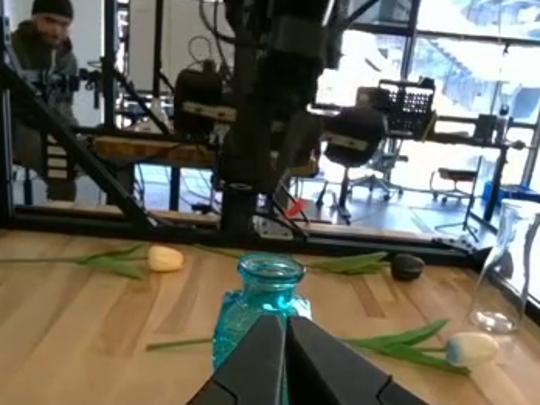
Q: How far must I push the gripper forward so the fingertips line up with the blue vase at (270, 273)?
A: around 21.5 cm
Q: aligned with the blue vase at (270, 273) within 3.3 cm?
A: no
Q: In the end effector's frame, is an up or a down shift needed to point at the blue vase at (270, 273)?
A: down
